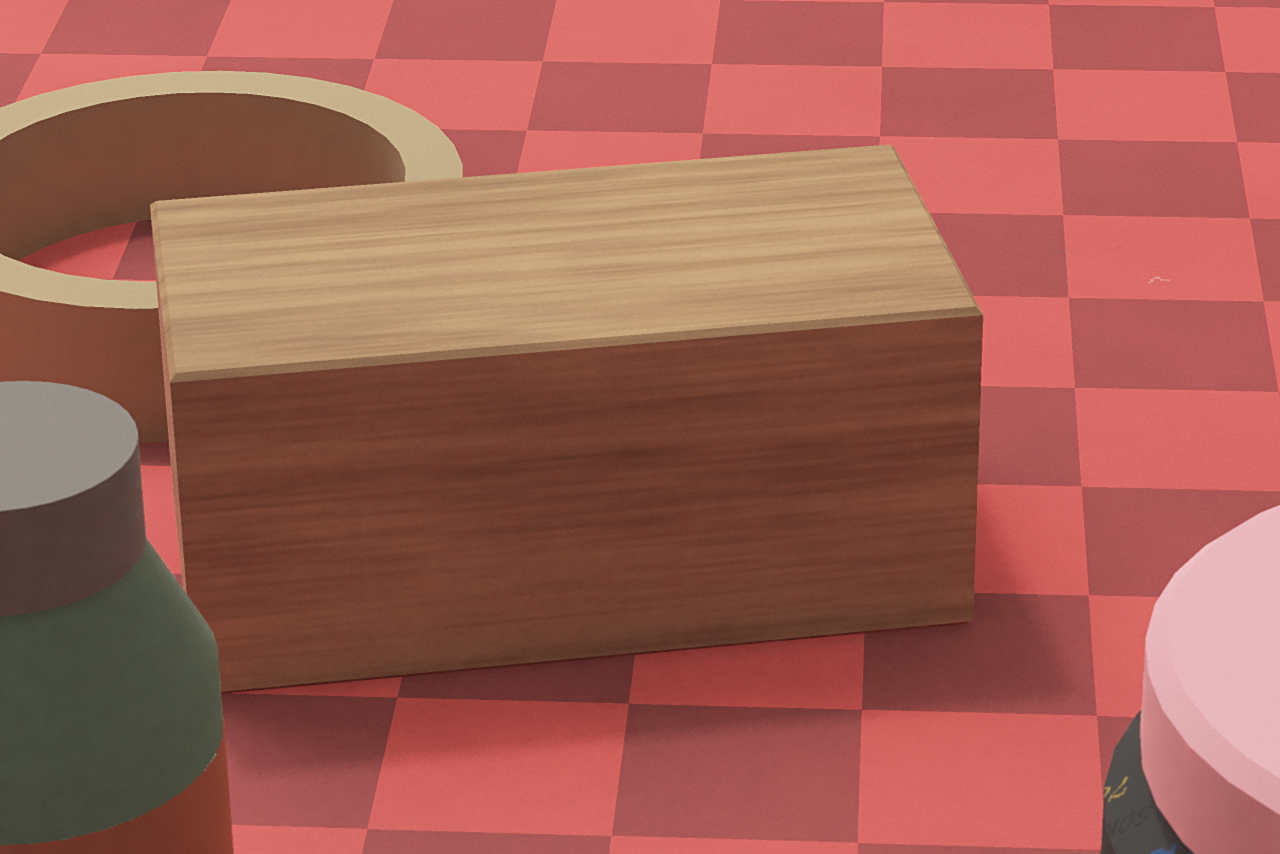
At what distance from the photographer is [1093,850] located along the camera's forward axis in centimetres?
51.7

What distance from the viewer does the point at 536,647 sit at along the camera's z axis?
1.830 ft

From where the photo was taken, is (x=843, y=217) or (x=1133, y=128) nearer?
(x=843, y=217)

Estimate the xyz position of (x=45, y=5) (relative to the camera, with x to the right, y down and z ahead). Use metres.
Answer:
(-0.121, -0.086, 0.786)

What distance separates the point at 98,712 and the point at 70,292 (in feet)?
0.666

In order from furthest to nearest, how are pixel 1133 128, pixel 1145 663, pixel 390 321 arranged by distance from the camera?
pixel 1133 128, pixel 390 321, pixel 1145 663

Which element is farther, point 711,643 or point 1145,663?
point 711,643

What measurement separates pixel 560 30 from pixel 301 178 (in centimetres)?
10.0

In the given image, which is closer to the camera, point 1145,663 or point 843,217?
point 1145,663

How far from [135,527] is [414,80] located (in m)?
0.333

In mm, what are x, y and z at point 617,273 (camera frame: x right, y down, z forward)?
(-3, -22, 555)

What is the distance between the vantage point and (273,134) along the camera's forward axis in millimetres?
687

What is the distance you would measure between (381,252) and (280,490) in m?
0.043

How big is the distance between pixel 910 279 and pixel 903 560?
0.041 metres

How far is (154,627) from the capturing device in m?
0.428

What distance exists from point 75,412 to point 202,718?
37 mm

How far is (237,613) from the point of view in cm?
54.7

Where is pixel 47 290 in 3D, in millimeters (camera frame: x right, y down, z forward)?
(-94, -22, 616)

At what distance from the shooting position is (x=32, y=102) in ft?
2.237

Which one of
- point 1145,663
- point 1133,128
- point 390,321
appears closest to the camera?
point 1145,663

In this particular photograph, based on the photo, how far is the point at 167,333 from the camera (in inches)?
21.29

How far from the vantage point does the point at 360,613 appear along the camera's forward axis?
55.0 centimetres

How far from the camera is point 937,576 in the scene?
0.563m
